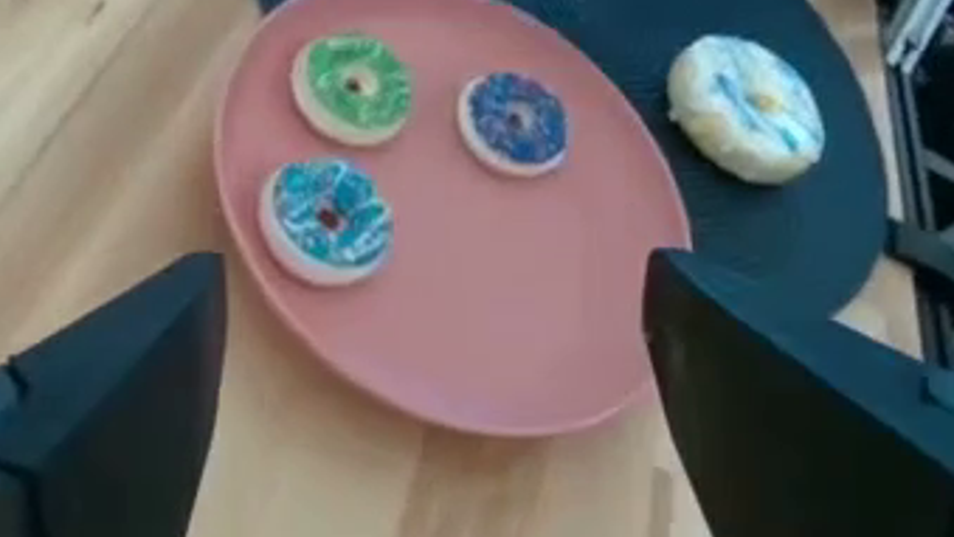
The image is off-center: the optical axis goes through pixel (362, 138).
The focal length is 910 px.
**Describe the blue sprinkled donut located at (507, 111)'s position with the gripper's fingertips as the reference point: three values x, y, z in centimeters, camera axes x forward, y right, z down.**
[28.0, 5.2, -3.1]

